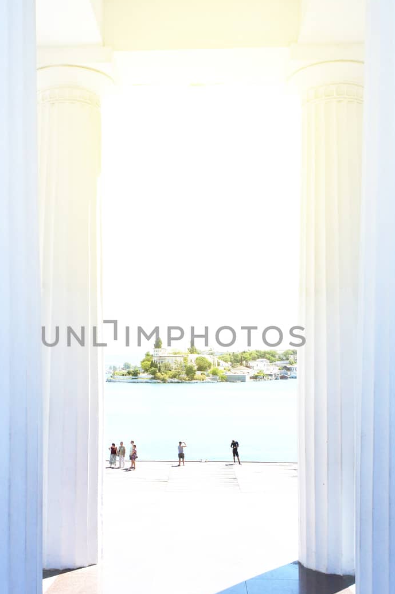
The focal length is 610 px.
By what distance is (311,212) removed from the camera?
32.0 ft

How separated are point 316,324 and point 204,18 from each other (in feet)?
16.3

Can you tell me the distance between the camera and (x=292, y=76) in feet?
31.6

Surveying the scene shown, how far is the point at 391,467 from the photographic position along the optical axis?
524 centimetres

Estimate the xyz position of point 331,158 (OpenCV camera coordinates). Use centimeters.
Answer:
(206, -211, 965)

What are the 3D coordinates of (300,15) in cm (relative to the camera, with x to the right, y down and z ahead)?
(150, -411, 930)

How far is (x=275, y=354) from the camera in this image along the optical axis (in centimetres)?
7826

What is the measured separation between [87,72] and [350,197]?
4420mm

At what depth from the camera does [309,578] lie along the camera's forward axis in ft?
28.1

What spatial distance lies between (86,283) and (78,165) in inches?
72.8

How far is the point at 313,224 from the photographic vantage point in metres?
9.70

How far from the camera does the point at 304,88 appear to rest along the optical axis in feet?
32.3

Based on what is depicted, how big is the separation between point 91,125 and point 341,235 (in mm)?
4271

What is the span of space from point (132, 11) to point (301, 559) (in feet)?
28.8

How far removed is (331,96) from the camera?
31.8ft

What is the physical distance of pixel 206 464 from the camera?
2746 centimetres

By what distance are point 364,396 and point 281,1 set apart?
21.9 feet

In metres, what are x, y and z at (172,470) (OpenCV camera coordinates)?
(-1.01, 7.07, 24.49)
